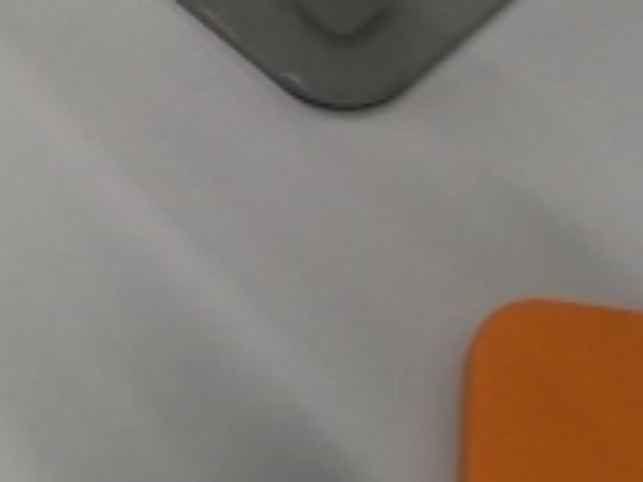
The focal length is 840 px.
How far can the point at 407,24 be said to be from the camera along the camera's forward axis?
20.9 cm

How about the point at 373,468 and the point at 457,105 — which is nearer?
the point at 373,468

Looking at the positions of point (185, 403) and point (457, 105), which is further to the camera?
point (457, 105)

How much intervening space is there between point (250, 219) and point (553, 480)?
3.13 inches

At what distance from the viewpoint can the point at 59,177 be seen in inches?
7.39

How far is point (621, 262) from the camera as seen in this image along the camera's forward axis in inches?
7.31

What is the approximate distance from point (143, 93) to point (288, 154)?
3.9cm

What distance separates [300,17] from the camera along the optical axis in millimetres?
209

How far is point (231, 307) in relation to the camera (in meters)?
0.176

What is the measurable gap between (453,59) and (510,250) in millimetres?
53

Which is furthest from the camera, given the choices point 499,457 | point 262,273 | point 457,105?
point 457,105

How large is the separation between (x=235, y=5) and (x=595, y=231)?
0.336 feet

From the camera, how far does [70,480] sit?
159mm

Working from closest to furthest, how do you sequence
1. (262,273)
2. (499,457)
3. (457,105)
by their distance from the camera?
(499,457) < (262,273) < (457,105)

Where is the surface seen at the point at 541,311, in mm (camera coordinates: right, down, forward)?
(43, 14, 171)

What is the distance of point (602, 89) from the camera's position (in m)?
0.205

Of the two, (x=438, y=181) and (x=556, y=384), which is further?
(x=438, y=181)

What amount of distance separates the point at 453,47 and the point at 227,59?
0.185ft

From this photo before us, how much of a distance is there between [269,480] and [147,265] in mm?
52

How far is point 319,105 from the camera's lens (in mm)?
199

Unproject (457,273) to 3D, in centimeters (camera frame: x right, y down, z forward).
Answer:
(2.8, 0.7, 18.2)

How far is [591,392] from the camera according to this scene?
0.542 feet

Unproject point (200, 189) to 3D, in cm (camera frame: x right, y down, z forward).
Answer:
(-2.8, -1.2, 18.8)
